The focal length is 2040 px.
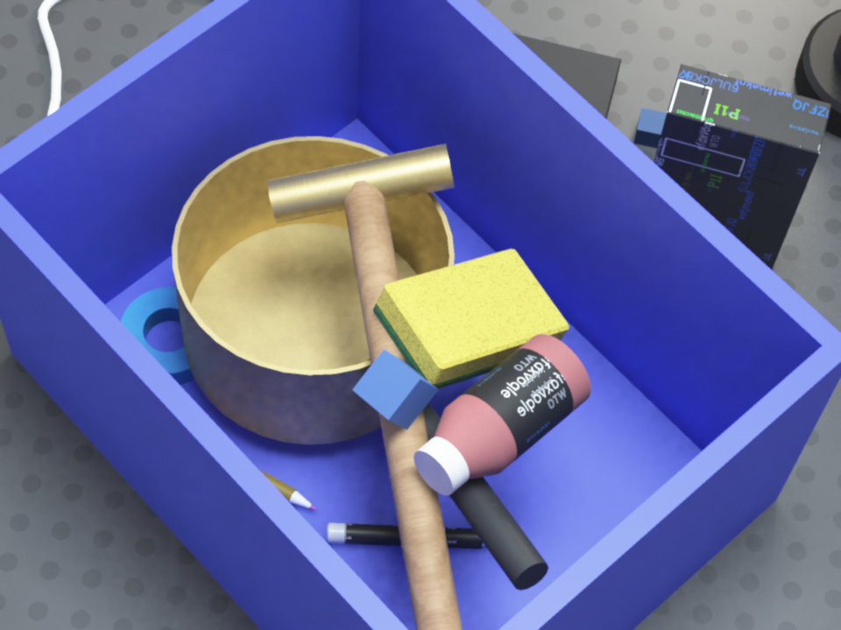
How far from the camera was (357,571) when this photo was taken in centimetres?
126.0

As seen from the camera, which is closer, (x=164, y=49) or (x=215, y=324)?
(x=164, y=49)

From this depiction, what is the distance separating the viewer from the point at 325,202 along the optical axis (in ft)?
4.027

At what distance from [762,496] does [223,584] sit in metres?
0.332

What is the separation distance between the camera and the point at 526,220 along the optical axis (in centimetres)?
129.6

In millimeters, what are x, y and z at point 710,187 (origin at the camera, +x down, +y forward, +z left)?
(-79, 1270, -180)

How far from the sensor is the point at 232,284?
132.2 cm

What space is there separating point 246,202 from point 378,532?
0.748ft

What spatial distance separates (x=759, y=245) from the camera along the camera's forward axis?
4.304 ft

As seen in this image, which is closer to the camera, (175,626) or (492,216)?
(175,626)

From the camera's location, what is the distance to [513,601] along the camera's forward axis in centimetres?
125.5

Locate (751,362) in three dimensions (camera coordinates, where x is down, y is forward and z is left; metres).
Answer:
(0.028, 1.177, -0.191)

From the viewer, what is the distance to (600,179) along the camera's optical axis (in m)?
1.182

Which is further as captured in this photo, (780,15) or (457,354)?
(780,15)

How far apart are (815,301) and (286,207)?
1.226ft

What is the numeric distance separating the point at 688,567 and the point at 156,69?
43.3 centimetres

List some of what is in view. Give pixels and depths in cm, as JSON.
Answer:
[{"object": "box", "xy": [742, 153], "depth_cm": 122.7}, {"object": "block", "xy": [649, 128], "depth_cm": 139.7}]

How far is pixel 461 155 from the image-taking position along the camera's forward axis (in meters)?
1.312
